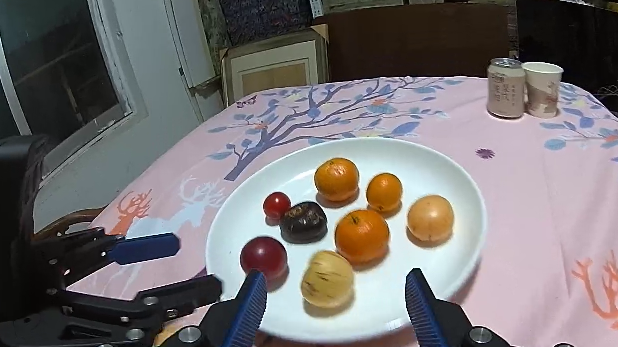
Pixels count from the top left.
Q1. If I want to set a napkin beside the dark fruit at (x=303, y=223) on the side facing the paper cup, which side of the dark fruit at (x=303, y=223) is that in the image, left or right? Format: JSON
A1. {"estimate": "right"}

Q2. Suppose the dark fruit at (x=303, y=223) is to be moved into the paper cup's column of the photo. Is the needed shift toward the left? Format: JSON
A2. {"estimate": "no"}

